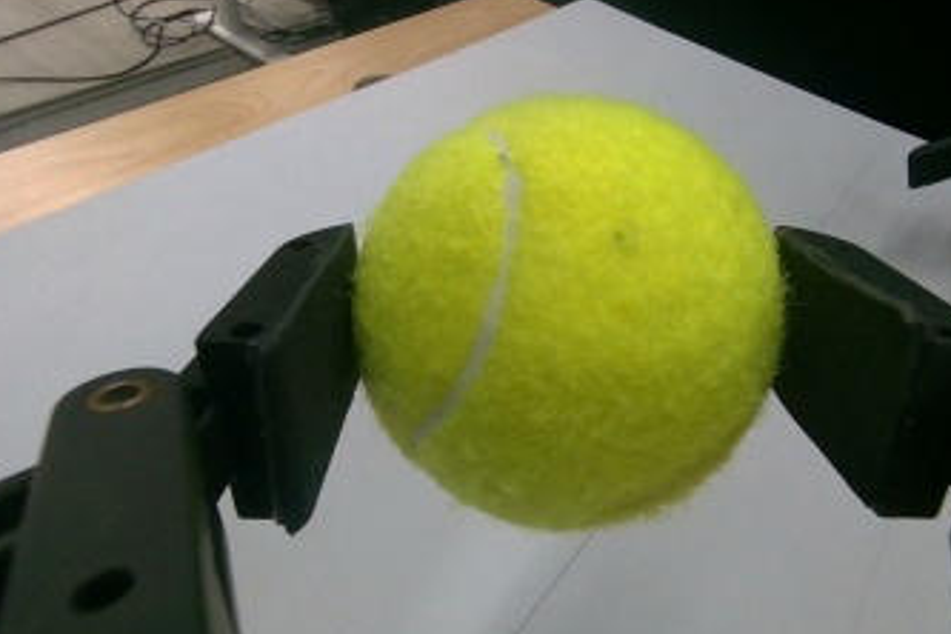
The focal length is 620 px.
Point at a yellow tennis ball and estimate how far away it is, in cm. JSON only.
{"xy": [566, 309], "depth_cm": 6.4}
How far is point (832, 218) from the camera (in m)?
0.400
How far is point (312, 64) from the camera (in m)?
0.487
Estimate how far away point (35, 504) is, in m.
0.056
